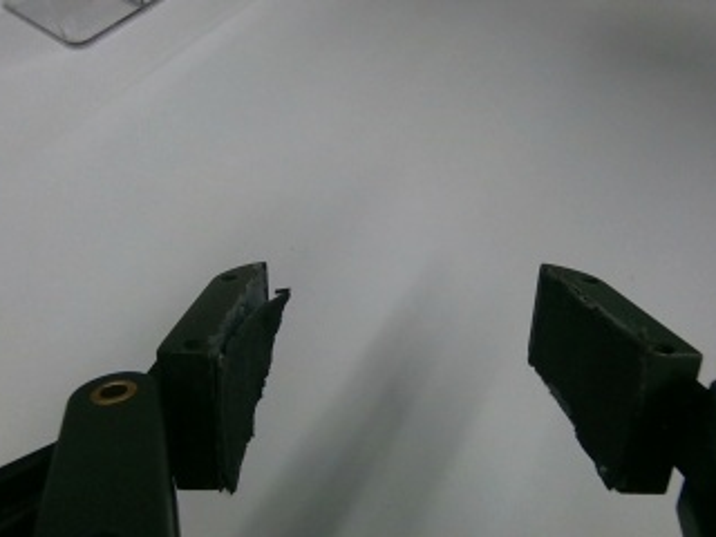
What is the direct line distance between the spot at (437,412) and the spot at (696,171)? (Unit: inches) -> 7.0 inches.
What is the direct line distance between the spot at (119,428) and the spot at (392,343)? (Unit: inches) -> 4.8 inches.
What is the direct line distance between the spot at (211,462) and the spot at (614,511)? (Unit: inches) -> 5.5 inches.
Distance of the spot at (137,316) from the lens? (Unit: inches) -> 6.7 inches.
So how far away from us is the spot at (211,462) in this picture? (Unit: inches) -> 2.8 inches.
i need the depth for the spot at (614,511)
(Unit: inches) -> 6.0 inches.
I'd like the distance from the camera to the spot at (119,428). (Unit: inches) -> 2.4 inches.
